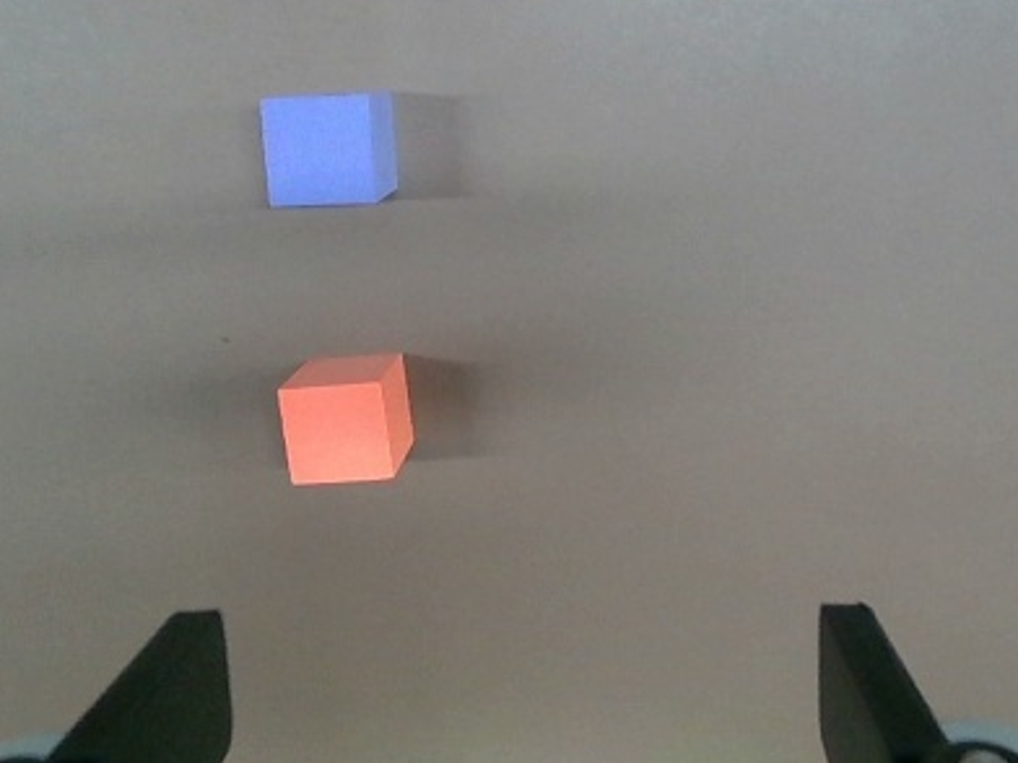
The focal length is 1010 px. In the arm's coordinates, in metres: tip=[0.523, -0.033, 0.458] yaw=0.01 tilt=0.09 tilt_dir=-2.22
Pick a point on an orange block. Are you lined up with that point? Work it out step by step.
Orange block: pixel (344, 408)
Spot straight below the gripper: (608, 213)
Offset right in the picture ≈ -0.155 m
Offset up in the picture ≈ -0.106 m
Picture right, in the arm's axes = (cos(yaw), sin(yaw)) = (cos(0.01), sin(0.01)) = (1.000, 0.010)
Picture up, in the arm's axes = (-sin(yaw), cos(yaw)) = (-0.010, 1.000)
Move = offset right × picture right + offset up × picture up = -0.155 × (1.000, 0.010) + (-0.106) × (-0.010, 1.000) = (-0.154, -0.108) m
Target = tip + move = (0.523, -0.033) + (-0.154, -0.108) = (0.369, -0.141) m
Distance to move = √((-0.154)² + (-0.108)²) = 0.188 m
Lined up (within 0.02 m)? 0.188 ≥ 0.02, so no
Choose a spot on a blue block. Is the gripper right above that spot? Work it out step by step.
Blue block: pixel (328, 144)
Spot straight below the gripper: (608, 213)
Offset right in the picture ≈ -0.153 m
Offset up in the picture ≈ 0.049 m
Picture right, in the arm's axes = (cos(yaw), sin(yaw)) = (cos(0.01), sin(0.01)) = (1.000, 0.010)
Picture up, in the arm's axes = (-sin(yaw), cos(yaw)) = (-0.010, 1.000)
Move = offset right × picture right + offset up × picture up = -0.153 × (1.000, 0.010) + 0.049 × (-0.010, 1.000) = (-0.153, 0.047) m
Target = tip + move = (0.523, -0.033) + (-0.153, 0.047) = (0.370, 0.014) m
Distance to move = √((-0.153)² + 0.047²) = 0.160 m
Lined up (within 0.02 m)? 0.160 ≥ 0.02, so no
